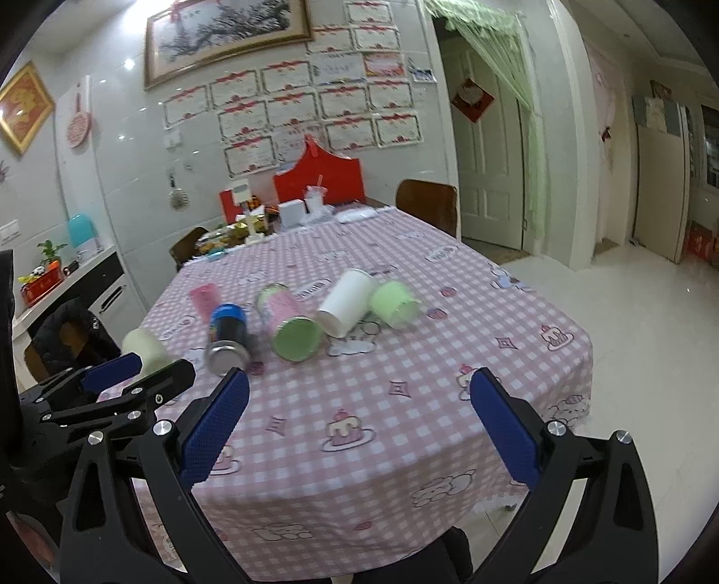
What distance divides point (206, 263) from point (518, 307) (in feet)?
2.962

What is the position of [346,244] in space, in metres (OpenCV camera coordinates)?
(-0.033, -0.132, 0.748)

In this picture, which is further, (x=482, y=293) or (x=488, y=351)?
(x=482, y=293)

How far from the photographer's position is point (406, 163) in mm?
1465

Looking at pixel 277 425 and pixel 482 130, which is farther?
pixel 482 130

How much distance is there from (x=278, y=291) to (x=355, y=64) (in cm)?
143.4

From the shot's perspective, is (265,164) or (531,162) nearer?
(265,164)

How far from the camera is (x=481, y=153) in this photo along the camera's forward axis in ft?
6.668

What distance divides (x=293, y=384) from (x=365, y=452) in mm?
135

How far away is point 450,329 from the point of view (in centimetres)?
36.9

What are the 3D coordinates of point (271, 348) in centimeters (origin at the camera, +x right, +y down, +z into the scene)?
(-13.1, 8.5, 39.7)

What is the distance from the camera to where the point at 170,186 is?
1.165m

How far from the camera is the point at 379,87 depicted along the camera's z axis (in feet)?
4.010

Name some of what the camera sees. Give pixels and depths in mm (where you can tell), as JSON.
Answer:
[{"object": "white cup", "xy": [346, 301], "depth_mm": 383}, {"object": "counter", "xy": [67, 279]}]

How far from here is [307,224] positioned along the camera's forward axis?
97.8cm

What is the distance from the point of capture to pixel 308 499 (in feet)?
0.668

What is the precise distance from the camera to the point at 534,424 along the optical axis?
0.067 meters

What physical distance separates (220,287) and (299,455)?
52.4 cm
